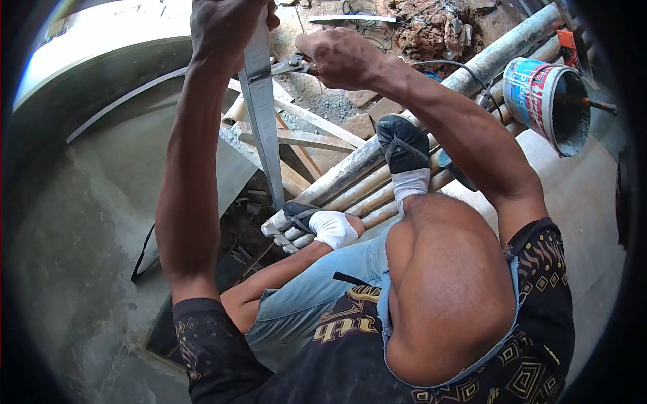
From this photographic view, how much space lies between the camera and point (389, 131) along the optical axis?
417mm

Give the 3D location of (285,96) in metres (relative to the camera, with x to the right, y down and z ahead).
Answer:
(-0.301, -0.992, 1.830)

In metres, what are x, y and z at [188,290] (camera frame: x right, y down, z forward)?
(-0.147, 0.107, 0.188)

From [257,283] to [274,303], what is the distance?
0.06 meters

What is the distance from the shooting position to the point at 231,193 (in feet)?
3.73

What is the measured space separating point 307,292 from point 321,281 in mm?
36

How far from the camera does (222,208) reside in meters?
1.03

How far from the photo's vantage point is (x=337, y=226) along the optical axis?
1.809ft

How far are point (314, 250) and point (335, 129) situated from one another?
0.76 metres

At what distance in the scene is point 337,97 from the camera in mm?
1756

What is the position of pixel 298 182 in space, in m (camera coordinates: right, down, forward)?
(-0.060, -0.053, 0.699)

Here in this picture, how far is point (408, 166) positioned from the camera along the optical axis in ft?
1.41

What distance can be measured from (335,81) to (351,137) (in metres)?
0.88

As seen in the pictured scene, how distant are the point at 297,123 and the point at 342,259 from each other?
70.82 inches

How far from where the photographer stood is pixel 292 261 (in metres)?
0.47

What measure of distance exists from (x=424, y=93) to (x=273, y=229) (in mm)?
668

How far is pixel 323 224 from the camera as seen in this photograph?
1.855ft

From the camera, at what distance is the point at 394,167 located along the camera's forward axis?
0.44 metres
